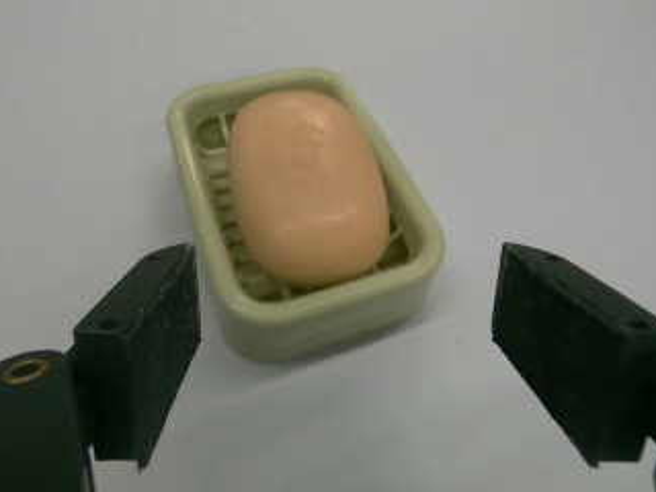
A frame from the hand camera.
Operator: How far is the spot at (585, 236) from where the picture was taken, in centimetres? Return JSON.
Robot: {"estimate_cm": 21.1}
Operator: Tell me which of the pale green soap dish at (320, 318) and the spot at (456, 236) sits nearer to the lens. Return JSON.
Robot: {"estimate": "pale green soap dish at (320, 318)"}
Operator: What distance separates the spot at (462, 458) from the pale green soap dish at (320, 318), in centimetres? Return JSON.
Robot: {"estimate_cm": 6.8}
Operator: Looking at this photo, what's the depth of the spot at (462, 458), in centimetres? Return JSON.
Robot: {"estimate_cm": 15.3}
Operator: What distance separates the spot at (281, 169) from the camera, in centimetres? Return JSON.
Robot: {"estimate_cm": 15.8}
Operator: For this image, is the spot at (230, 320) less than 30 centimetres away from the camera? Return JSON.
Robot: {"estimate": true}
